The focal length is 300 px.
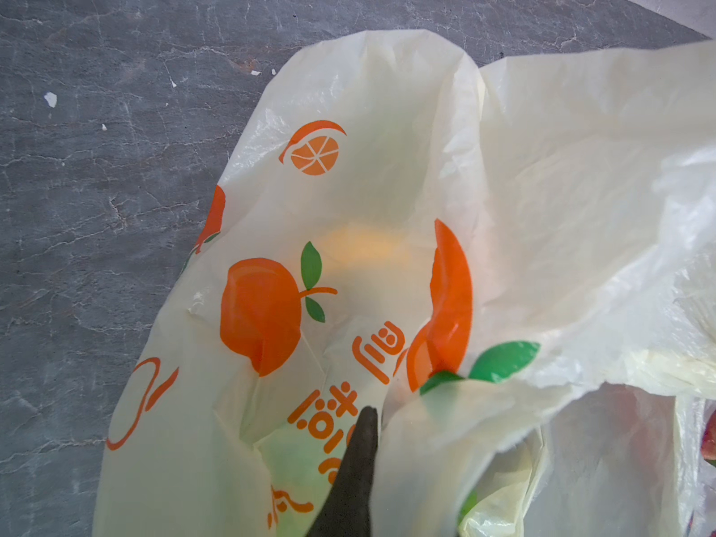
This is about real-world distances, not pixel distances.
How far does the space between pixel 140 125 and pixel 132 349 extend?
0.461ft

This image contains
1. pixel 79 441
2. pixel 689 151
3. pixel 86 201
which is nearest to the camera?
pixel 689 151

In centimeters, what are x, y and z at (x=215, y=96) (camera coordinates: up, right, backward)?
(12.2, -10.6, -23.2)

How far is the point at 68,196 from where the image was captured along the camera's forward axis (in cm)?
20.1

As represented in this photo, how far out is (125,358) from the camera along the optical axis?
19.0cm

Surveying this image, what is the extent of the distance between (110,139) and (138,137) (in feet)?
0.052

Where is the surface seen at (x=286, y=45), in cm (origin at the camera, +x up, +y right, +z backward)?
(17.6, -6.0, -25.3)

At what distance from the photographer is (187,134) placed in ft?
0.731

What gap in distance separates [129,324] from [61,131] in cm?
12.7

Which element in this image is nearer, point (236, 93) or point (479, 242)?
point (479, 242)

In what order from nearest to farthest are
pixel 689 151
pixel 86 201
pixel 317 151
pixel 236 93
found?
pixel 689 151
pixel 317 151
pixel 86 201
pixel 236 93

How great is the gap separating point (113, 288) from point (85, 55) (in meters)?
0.158

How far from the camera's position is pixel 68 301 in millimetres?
191

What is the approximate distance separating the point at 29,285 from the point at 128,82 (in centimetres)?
13.9

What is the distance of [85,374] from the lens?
0.609 ft

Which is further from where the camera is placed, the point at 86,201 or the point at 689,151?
the point at 86,201

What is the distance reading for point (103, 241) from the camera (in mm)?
200

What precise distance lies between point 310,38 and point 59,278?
0.800 feet

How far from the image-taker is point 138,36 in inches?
9.07

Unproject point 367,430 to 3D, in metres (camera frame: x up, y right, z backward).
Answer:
(-0.036, 0.003, -0.072)

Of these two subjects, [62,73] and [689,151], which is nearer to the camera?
[689,151]

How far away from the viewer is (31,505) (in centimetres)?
17.1

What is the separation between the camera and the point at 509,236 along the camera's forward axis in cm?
6.0
